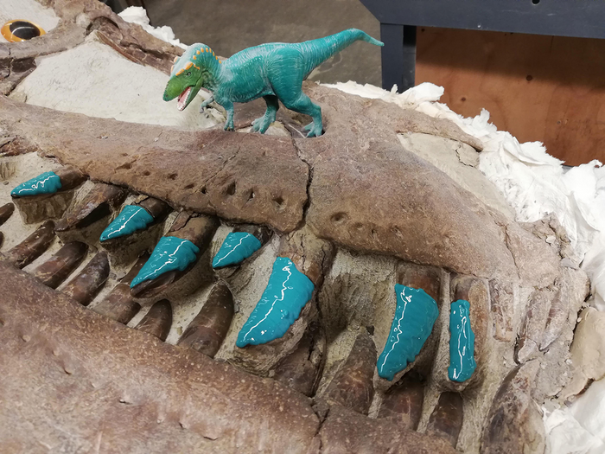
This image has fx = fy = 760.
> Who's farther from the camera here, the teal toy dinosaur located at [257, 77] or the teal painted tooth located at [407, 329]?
The teal toy dinosaur
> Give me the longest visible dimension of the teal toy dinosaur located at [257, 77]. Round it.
20 cm
